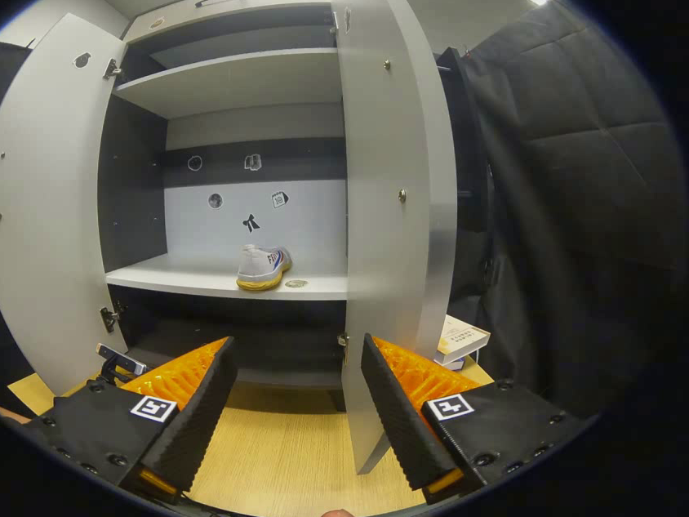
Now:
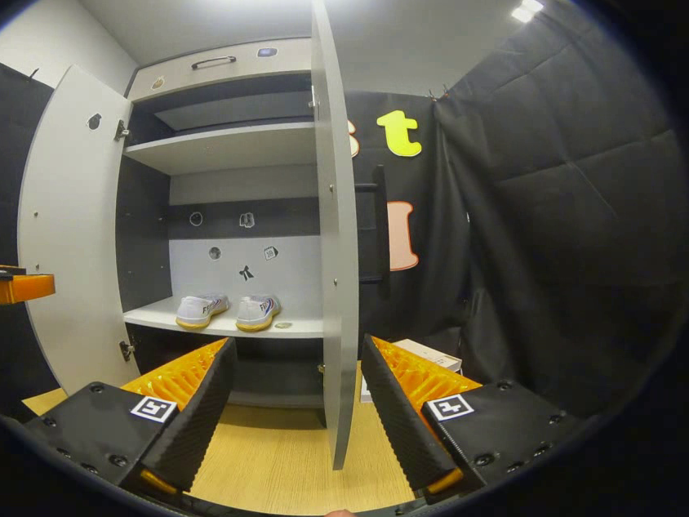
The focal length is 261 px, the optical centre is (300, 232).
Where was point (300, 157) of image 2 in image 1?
[315, 93]
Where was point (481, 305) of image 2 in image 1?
[501, 274]
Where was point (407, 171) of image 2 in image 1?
hidden
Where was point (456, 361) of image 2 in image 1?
[484, 334]
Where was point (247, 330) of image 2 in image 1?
[251, 289]
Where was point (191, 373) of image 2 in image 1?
on the gripper
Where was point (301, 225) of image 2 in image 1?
[316, 168]
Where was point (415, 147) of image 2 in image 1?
hidden
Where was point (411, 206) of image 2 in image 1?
hidden
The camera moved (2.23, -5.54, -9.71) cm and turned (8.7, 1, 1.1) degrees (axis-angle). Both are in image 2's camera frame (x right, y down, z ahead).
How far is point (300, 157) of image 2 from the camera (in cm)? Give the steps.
In image 1: (315, 93)
Lens distortion: too large to triangulate
Depth ~ 69.6 cm
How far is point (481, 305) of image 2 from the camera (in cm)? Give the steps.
In image 1: (501, 274)
Lens distortion: too large to triangulate
Depth ~ 85.0 cm
